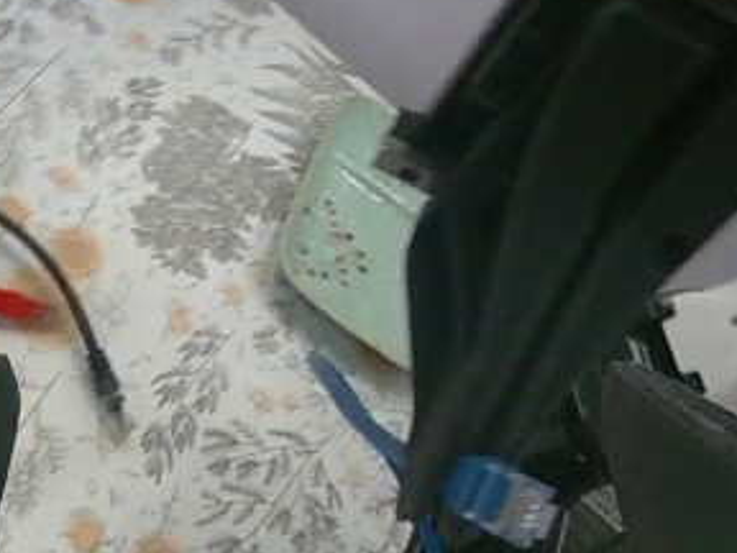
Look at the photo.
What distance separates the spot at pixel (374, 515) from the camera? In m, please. 0.559 m
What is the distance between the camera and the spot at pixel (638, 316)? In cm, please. 22.3 cm
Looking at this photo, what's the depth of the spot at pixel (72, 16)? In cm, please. 62.6 cm
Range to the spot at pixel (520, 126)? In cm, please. 22.9 cm
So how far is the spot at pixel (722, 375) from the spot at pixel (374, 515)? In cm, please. 19.9 cm
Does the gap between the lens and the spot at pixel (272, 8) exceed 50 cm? yep
